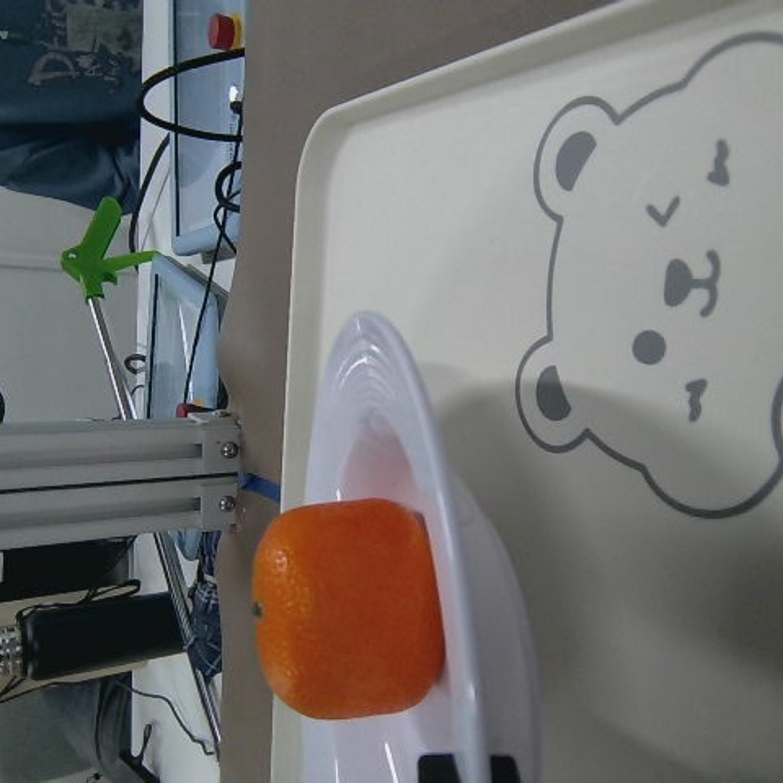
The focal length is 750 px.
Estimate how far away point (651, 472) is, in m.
0.198
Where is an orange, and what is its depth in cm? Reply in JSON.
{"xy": [343, 579], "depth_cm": 21.3}
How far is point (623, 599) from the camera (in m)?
0.206
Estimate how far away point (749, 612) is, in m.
0.174
